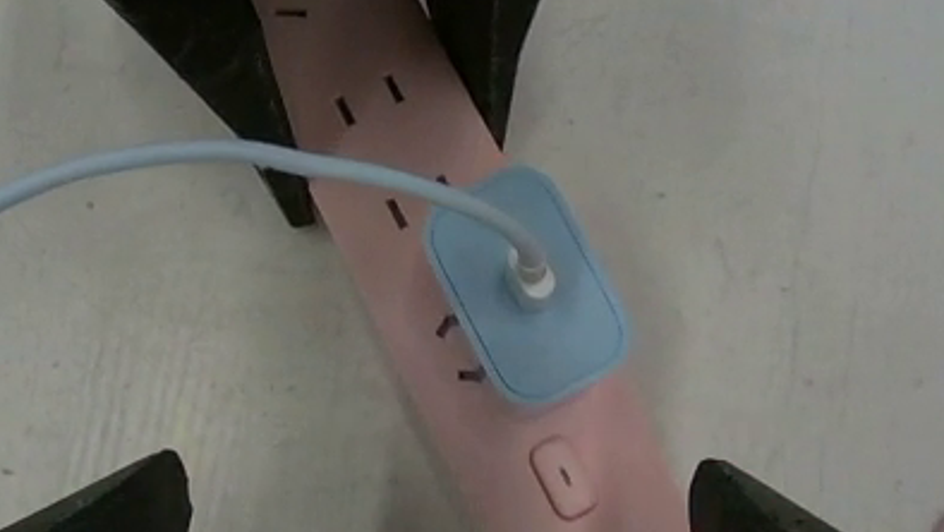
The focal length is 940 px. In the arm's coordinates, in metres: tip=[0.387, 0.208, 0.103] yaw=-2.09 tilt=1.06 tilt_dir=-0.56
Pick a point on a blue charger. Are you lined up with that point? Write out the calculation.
Blue charger: pixel (547, 353)
Where the gripper would land if lowered straight down: (425, 503)
Offset right in the image ≈ 0.021 m
Offset up in the image ≈ 0.024 m
Image right, in the arm's axes = (cos(yaw), sin(yaw)) = (cos(-2.09), sin(-2.09)) = (-0.496, -0.868)
Image up, in the arm's axes = (-sin(yaw), cos(yaw)) = (0.868, -0.496)
Move = offset right · image right + offset up · image up = 0.021 · (-0.496, -0.868) + 0.024 · (0.868, -0.496) = (0.010, -0.030) m
New position = tip + move = (0.387, 0.208) + (0.010, -0.030) = (0.397, 0.178) m
Distance to move = √(0.010² + (-0.030)²) = 0.032 m
Lined up (within 0.02 m)? 0.032 ≥ 0.02, so no
